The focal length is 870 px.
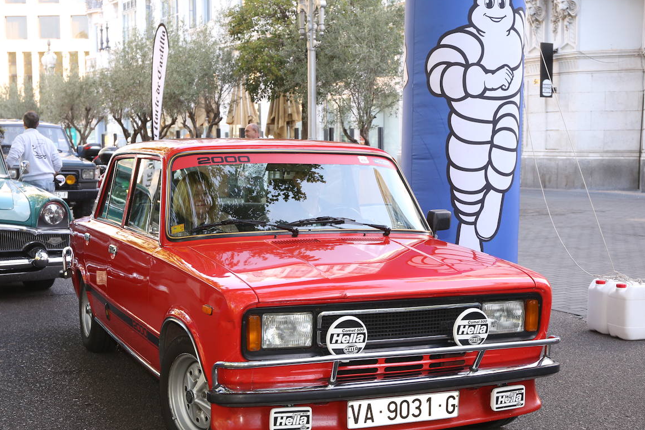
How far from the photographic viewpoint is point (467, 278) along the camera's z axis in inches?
160

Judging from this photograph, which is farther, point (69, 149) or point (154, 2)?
point (154, 2)

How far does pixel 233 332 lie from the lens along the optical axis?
368 centimetres

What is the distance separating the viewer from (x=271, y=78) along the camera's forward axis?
27.2 meters

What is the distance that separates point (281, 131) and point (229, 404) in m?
23.0

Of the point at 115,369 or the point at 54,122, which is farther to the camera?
the point at 54,122

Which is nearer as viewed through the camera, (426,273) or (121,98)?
(426,273)

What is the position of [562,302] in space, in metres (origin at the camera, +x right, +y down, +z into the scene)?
(2.34, 0.85, 8.52)

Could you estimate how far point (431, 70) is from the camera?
792 cm

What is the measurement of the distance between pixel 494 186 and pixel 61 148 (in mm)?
13414

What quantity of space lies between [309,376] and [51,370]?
2864mm

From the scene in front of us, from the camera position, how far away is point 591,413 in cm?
499

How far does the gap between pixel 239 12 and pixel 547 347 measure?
26.0 m

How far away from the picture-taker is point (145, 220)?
5054mm

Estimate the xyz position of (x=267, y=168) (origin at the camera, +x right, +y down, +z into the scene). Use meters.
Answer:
(-0.31, -0.26, 4.95)

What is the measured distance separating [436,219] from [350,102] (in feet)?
60.8

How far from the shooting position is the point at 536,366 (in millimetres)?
4189

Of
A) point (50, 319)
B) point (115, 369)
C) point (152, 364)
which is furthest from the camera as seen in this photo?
point (50, 319)

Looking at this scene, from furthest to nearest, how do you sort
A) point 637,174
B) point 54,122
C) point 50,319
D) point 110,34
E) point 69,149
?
1. point 110,34
2. point 54,122
3. point 637,174
4. point 69,149
5. point 50,319

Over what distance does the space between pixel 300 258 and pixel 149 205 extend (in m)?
1.24

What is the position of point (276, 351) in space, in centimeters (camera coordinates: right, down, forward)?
(-20, 59, 378)

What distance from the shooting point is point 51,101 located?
45436 mm

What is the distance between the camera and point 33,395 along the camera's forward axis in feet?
17.5
